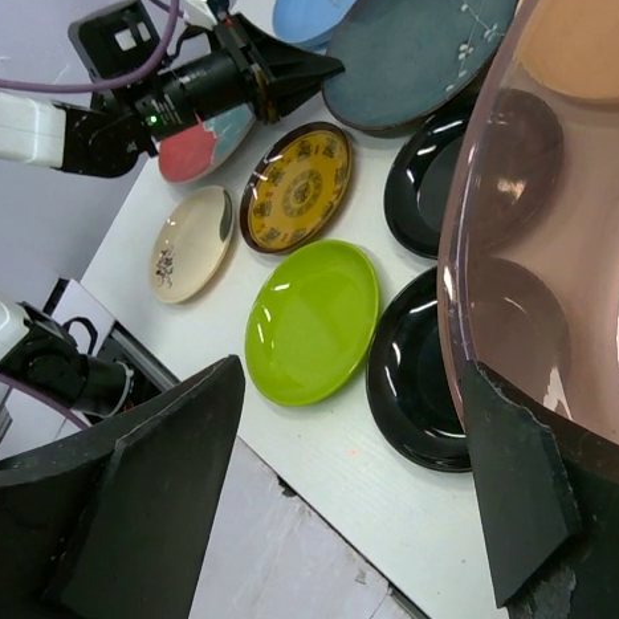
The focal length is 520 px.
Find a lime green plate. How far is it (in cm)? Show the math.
Pixel: (316, 308)
Opposite edges: (282, 404), (341, 241)
Size in pixels = √((341 − 282)² + (404 − 241)²) = 173 px
Real size ≈ 15.1 cm
Depth = focal length × real size ÷ size in pixels = 520 × 15.1 ÷ 173 = 45.4 cm
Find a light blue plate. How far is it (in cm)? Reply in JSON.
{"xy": [310, 9], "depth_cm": 65.3}
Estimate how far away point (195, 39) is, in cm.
53.9
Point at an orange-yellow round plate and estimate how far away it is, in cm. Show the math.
Pixel: (296, 188)
Opposite edges: (251, 245), (342, 131)
Size in pixels = √((342 − 251)² + (245 − 131)²) = 146 px
Real size ≈ 15.0 cm
Depth = focal length × real size ÷ size in pixels = 520 × 15.0 ÷ 146 = 53.4 cm
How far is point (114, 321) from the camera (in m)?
0.691
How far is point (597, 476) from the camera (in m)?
0.066
